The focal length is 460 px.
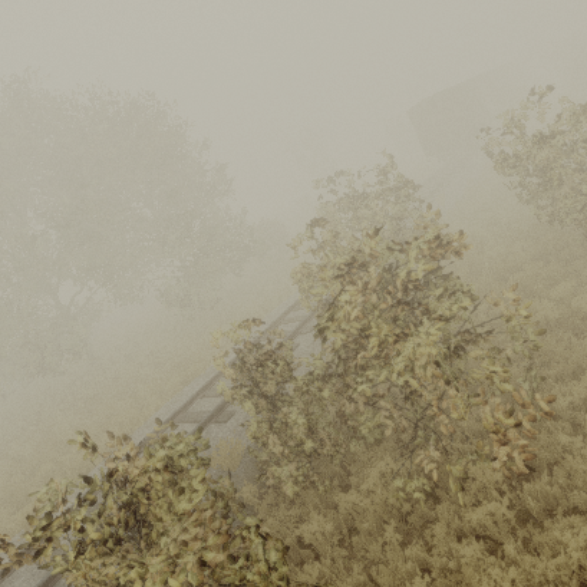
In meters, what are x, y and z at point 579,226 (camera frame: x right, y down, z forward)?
(6.55, -1.62, 11.30)

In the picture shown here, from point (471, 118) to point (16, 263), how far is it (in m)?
30.0

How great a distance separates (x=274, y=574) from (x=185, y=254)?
17.3 metres

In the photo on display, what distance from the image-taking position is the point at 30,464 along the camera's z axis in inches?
580

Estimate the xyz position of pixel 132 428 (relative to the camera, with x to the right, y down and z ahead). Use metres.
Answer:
(-4.78, 3.93, 13.44)

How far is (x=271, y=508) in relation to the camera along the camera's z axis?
8004 mm

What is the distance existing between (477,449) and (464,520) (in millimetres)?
930

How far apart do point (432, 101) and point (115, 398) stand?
27.9m

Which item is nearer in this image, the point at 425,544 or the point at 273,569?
the point at 273,569

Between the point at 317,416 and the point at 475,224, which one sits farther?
the point at 475,224

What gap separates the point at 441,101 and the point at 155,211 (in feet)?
69.9

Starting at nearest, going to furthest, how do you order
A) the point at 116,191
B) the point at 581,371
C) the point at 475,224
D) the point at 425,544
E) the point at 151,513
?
the point at 151,513 → the point at 425,544 → the point at 581,371 → the point at 475,224 → the point at 116,191

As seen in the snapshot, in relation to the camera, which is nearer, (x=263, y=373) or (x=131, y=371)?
(x=263, y=373)

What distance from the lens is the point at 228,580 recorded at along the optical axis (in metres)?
4.88

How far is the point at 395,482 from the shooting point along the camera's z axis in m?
7.12

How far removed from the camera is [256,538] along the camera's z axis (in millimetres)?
5255

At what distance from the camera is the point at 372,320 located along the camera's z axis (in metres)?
7.27

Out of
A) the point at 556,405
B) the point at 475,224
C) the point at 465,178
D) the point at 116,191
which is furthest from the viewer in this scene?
the point at 465,178

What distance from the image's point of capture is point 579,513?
20.7ft

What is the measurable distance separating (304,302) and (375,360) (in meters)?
3.39
